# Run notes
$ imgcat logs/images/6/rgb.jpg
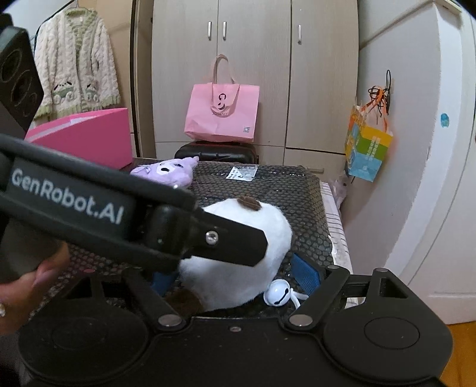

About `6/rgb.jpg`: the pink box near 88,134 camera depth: 27.8 centimetres.
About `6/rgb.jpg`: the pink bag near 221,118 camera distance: 91.3 centimetres.
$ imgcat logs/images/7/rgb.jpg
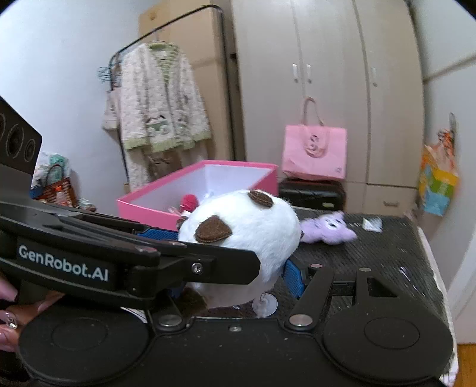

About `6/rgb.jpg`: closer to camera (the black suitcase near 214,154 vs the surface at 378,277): The surface at 378,277.
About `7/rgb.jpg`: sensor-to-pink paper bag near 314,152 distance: 101.0 centimetres.
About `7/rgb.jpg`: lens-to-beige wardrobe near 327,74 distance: 92.4 centimetres.
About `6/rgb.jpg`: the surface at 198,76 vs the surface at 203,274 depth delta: 81.9 centimetres.
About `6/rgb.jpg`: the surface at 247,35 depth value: 81.4 centimetres.
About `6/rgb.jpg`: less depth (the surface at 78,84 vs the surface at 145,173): The surface at 145,173.
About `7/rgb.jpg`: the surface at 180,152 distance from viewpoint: 137.6 centimetres.
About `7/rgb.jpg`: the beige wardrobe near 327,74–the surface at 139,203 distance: 107.5 centimetres.
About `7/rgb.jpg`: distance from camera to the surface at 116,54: 112.9 centimetres.
